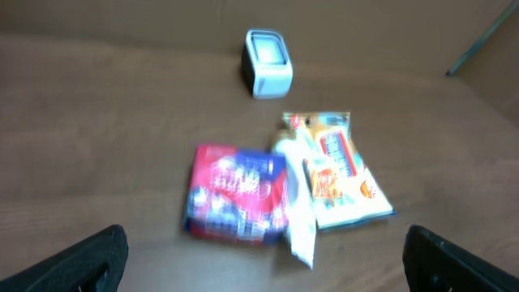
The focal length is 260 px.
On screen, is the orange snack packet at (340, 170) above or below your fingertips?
Above.
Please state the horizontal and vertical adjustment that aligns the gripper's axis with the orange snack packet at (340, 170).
Right 13.4 cm, then down 15.6 cm.
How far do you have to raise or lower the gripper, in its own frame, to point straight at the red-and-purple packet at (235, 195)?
Down 12.6 cm.
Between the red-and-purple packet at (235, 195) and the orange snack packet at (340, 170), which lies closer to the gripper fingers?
The red-and-purple packet.
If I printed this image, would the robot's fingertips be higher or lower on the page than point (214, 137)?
Lower.
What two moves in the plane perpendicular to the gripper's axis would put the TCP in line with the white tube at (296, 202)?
Right 4.9 cm, then down 14.9 cm.
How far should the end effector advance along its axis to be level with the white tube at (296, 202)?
About 21.3 cm.
